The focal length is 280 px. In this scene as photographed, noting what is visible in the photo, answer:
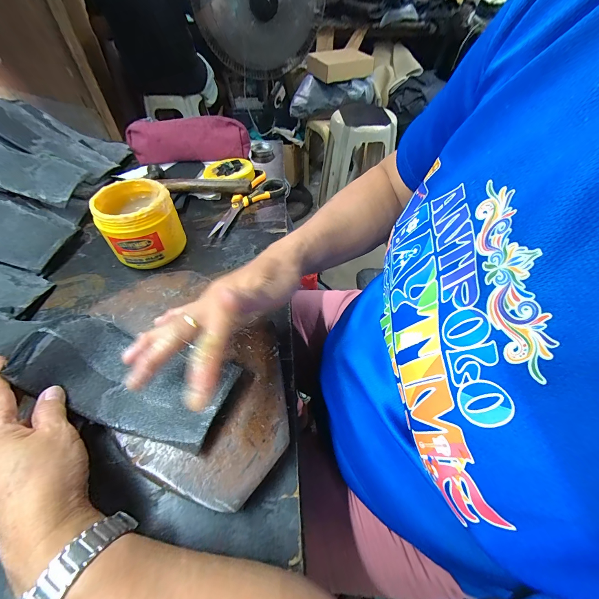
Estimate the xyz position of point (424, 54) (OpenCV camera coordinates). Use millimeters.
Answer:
(640, -1253, 1450)

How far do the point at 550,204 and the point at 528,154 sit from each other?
0.038m

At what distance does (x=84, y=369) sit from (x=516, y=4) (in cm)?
42.0

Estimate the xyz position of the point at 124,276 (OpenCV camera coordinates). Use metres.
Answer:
(-0.238, -0.032, 0.387)

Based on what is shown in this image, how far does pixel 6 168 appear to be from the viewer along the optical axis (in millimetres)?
409

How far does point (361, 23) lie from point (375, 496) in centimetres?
189.0

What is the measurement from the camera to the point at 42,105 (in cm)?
127.7

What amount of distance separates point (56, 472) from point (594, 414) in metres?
0.288

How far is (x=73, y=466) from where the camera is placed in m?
0.194

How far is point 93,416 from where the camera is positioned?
0.806ft

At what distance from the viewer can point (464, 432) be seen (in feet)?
0.484

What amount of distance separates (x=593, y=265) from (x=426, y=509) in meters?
0.216

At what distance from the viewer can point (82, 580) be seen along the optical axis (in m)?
0.152

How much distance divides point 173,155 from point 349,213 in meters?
0.423

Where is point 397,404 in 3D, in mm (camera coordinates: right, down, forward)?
(79, 84, 228)

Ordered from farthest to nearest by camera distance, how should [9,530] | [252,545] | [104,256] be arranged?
[104,256], [252,545], [9,530]

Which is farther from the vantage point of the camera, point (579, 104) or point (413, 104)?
point (413, 104)

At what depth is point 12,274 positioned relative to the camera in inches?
14.13

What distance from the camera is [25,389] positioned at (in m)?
0.237

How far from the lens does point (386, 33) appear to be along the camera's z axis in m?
1.400

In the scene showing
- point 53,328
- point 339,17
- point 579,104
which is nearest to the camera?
point 579,104

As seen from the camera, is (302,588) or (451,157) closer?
(302,588)
